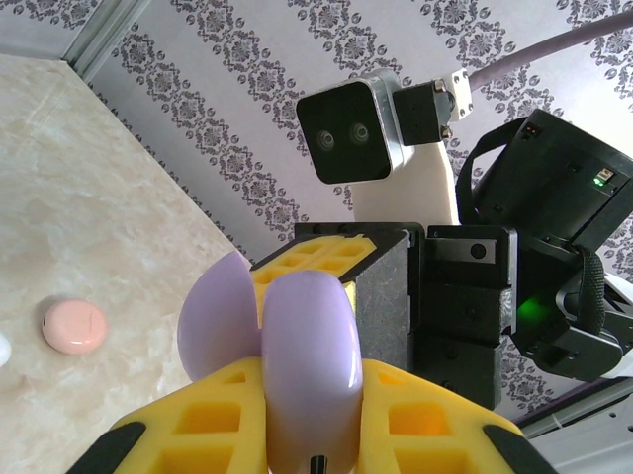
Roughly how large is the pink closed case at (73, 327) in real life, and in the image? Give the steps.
Real size ≈ 4.7 cm
Edge pixels: (72, 353), (76, 298)
Apparent size = √((76 - 72)² + (353 - 298)²) = 55 px
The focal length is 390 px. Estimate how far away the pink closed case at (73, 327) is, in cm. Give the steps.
Depth = focal length · real size / apparent size = 390 · 4.7 / 55 = 33.3 cm
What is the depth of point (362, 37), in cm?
57.6
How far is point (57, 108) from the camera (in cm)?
50.8
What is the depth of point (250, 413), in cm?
6.7
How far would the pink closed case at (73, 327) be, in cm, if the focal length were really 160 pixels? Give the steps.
Depth = focal length · real size / apparent size = 160 · 4.7 / 55 = 13.7 cm
